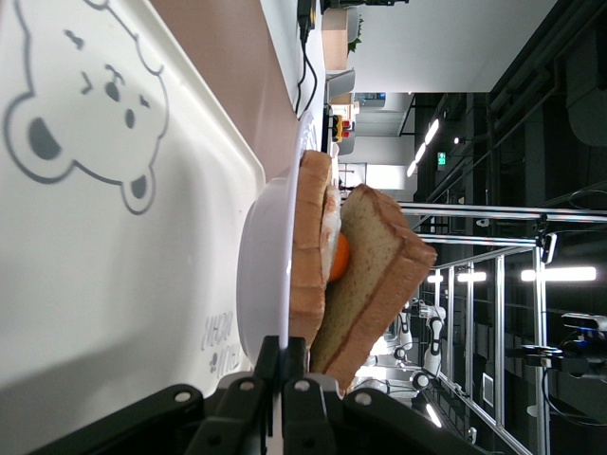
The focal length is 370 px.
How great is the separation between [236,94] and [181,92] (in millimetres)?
137

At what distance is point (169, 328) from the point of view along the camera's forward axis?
263 millimetres

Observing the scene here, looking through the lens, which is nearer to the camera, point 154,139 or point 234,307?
point 154,139

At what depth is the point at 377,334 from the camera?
0.163 m

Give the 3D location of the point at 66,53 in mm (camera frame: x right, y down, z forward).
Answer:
(-104, -78, 159)

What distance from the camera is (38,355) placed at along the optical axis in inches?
5.92

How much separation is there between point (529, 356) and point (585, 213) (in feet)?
2.773

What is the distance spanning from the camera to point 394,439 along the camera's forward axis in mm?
95

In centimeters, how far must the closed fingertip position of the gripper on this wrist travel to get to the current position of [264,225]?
6.7

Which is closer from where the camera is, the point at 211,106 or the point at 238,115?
the point at 211,106

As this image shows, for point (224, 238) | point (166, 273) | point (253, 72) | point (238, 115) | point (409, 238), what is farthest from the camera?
point (253, 72)

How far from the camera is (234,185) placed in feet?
1.301

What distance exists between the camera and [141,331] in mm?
227

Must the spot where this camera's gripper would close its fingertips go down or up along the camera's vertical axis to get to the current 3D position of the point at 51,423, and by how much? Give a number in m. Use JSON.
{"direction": "down", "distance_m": 0.021}

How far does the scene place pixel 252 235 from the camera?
6.98 inches

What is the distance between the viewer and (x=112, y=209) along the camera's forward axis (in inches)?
7.63

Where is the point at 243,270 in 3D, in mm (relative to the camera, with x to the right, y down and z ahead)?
(-30, 18, 174)

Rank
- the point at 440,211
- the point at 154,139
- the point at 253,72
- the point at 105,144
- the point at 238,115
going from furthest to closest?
the point at 440,211
the point at 253,72
the point at 238,115
the point at 154,139
the point at 105,144

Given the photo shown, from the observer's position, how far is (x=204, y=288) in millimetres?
325

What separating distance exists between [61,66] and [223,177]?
0.673 ft

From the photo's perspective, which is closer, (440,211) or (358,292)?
(358,292)

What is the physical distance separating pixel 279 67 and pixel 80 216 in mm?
513

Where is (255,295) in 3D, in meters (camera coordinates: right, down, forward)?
(-0.023, 0.029, 0.168)

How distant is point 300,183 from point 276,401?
96 mm

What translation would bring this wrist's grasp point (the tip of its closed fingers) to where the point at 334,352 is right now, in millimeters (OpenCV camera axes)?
(23, -7, 3)

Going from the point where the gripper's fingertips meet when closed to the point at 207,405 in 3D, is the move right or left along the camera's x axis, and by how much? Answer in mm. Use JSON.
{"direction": "left", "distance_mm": 21}

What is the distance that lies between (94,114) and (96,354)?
0.120 meters
